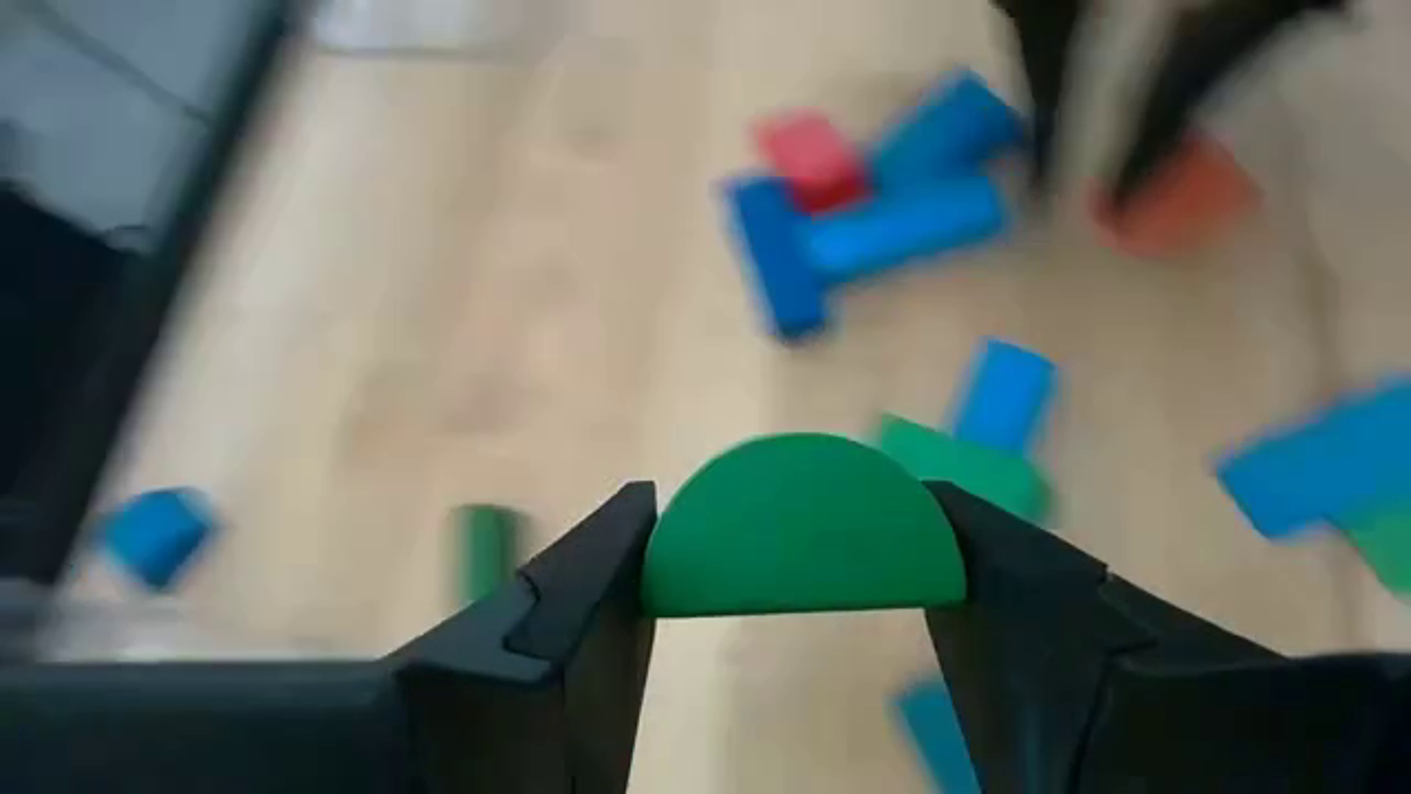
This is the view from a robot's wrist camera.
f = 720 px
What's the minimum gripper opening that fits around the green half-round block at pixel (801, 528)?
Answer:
0.8 inches
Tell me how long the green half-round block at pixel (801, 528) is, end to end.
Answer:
1.4 inches
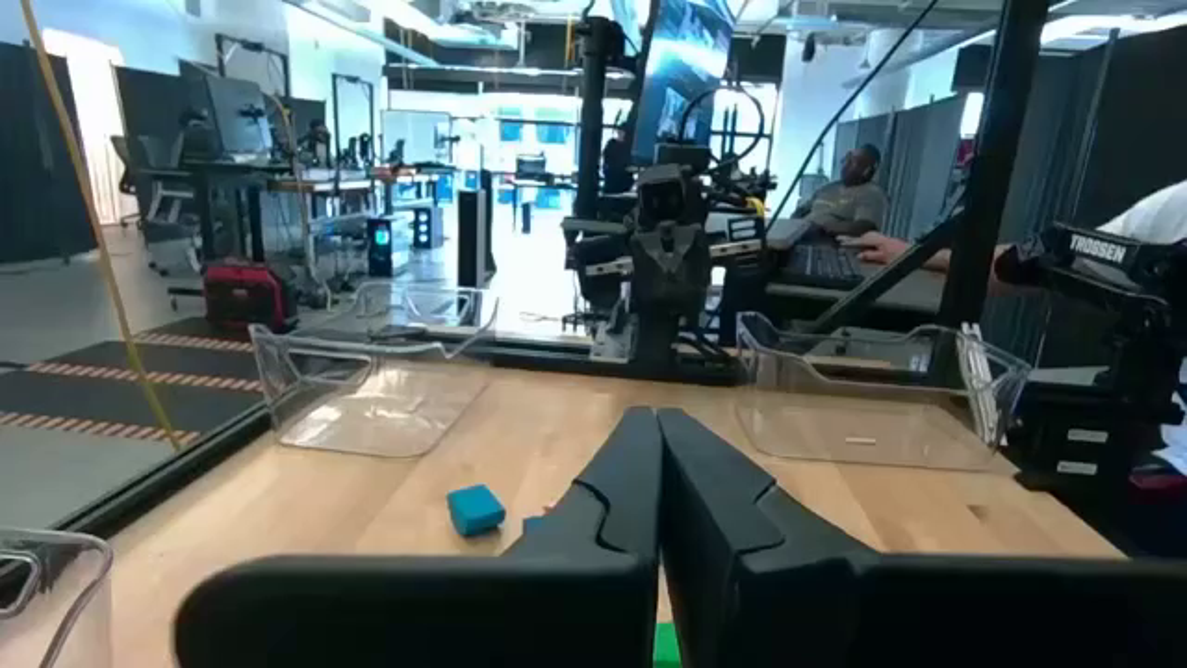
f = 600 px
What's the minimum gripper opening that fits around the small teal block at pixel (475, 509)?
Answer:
1.4 inches
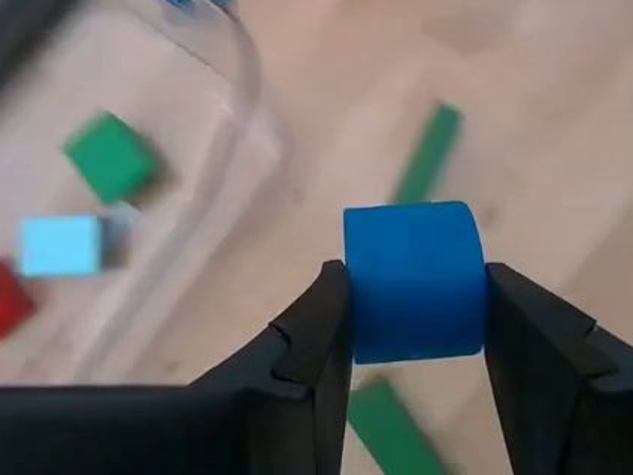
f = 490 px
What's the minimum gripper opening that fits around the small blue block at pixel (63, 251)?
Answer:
1.5 inches
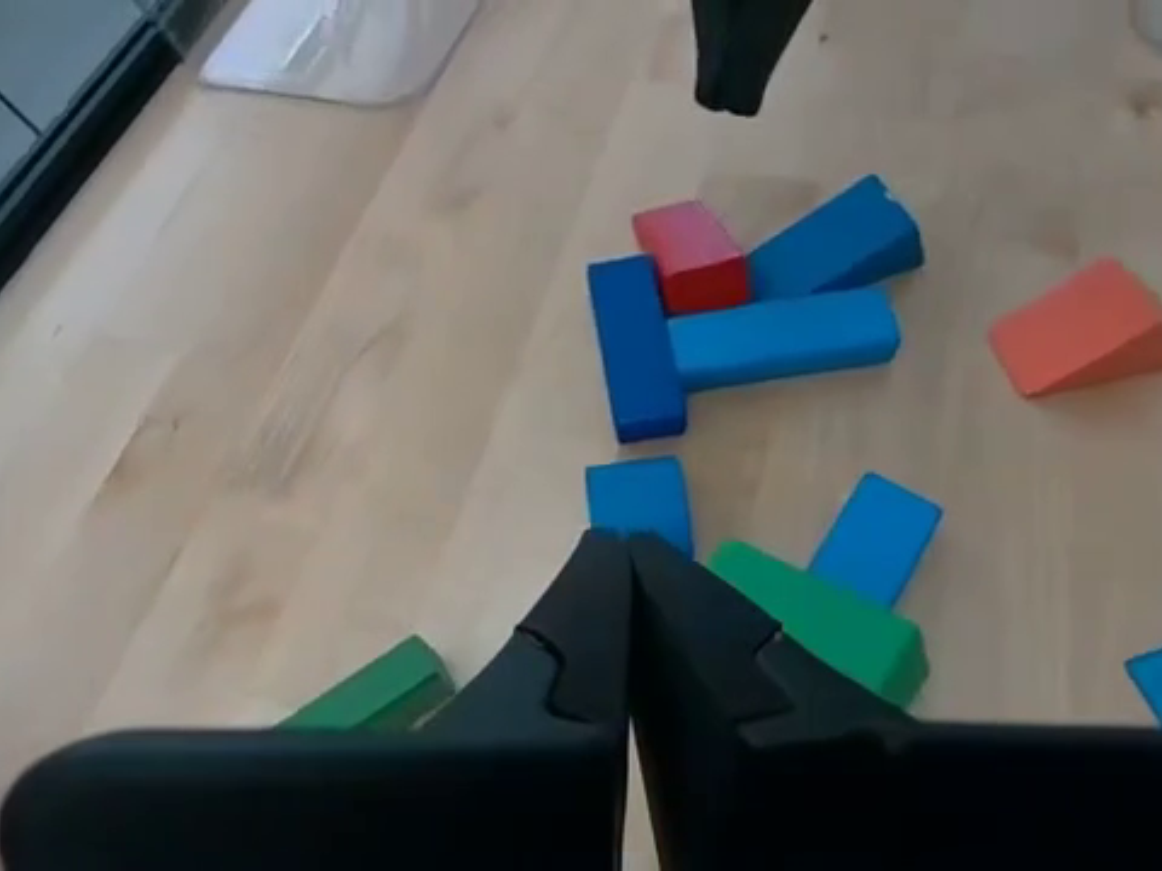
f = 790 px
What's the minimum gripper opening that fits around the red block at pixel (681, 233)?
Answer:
1.1 inches
